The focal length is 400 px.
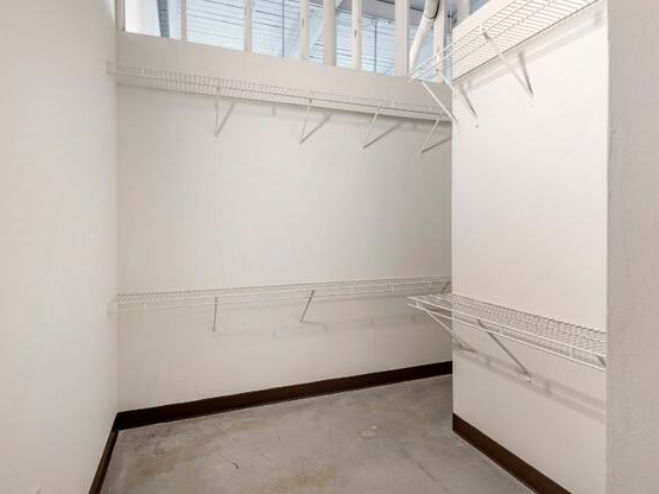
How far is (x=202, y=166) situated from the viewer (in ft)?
7.87

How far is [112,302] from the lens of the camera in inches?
81.4

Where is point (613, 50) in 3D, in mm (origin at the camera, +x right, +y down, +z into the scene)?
(325, -225, 441)

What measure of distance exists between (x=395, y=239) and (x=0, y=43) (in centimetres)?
238

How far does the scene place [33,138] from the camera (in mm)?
1081

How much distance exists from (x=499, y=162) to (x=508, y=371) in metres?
0.99

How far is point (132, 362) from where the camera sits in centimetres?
230

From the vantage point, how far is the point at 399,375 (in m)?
2.92

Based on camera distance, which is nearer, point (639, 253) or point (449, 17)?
point (639, 253)

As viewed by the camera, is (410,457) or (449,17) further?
(449,17)

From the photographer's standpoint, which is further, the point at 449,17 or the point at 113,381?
the point at 449,17

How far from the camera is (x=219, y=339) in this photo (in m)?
2.47

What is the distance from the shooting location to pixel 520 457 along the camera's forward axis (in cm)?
177

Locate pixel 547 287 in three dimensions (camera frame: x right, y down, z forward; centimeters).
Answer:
(91, 17, 162)

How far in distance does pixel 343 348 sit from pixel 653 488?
7.94ft

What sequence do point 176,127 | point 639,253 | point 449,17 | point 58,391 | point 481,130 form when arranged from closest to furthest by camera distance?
1. point 639,253
2. point 58,391
3. point 481,130
4. point 176,127
5. point 449,17

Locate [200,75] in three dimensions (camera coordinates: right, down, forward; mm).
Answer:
(-761, -1012, 2363)

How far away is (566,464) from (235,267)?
76.5 inches

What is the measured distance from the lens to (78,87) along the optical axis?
1488mm

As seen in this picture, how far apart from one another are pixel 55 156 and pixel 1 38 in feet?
1.27

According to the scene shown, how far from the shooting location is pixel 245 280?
2508 millimetres

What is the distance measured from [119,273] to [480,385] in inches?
80.2

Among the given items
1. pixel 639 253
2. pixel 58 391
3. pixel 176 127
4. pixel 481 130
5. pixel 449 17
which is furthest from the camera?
pixel 449 17
